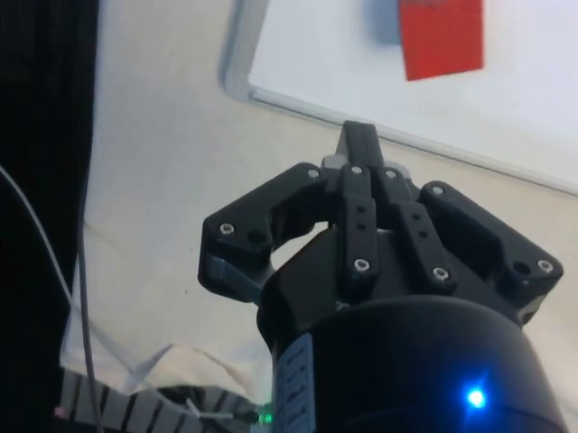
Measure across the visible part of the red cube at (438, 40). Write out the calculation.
Real size ≈ 4.9 cm
Edges: (401, 40), (483, 40)
Size in pixels = 483 - 401 = 82 px
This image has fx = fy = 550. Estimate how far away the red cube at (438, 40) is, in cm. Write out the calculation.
Depth = focal length × real size / size in pixels = 550 × 4.9 / 82 = 32.9 cm
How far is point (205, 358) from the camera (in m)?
0.704
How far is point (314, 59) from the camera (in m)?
0.411
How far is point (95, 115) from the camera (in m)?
0.467
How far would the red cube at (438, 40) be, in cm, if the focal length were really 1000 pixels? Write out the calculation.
Depth = focal length × real size / size in pixels = 1000 × 4.9 / 82 = 59.8 cm
